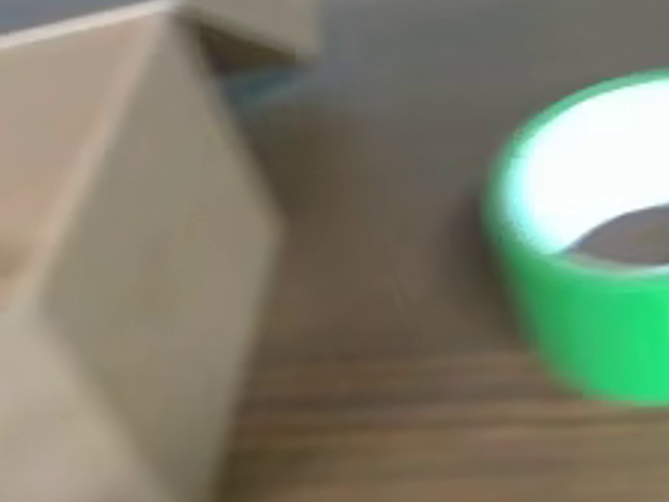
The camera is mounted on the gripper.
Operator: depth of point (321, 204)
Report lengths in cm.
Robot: around 38.2 cm
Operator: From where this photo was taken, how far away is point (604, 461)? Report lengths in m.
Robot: around 0.261 m
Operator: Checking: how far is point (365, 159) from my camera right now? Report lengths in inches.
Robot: around 15.5 in
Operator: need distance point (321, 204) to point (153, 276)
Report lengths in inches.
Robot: around 4.4 in
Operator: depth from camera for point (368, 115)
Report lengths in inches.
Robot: around 16.3 in
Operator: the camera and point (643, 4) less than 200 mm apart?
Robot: no
